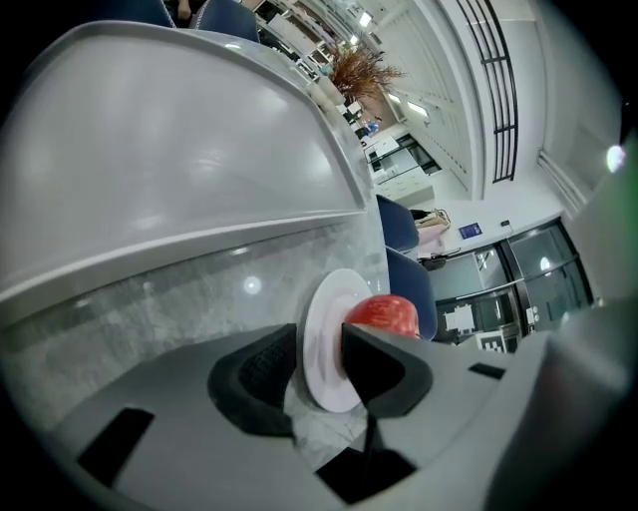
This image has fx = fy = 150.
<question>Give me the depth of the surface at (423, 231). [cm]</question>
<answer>Around 258 centimetres.</answer>
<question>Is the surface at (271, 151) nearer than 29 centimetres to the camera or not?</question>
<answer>yes</answer>
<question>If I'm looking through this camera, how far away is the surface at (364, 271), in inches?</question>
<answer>Around 10 inches.</answer>
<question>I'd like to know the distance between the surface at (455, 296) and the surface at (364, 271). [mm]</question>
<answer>Best guess: 3510 millimetres.</answer>
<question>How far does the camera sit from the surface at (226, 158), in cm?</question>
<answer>I'd estimate 9 centimetres.</answer>
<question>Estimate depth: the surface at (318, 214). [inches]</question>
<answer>6 inches.</answer>
